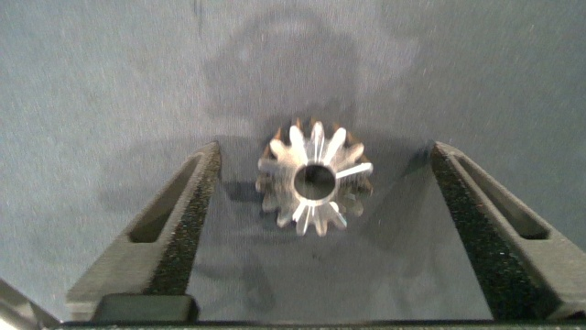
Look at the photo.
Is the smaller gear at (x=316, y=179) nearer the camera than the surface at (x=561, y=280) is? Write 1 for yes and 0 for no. 0
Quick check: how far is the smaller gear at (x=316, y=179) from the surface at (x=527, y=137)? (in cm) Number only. 9.3
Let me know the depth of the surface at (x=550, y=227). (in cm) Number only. 7.8
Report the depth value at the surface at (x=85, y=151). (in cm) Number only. 12.9
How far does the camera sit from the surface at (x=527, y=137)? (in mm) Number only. 125
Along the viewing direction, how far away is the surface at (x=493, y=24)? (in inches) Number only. 4.5
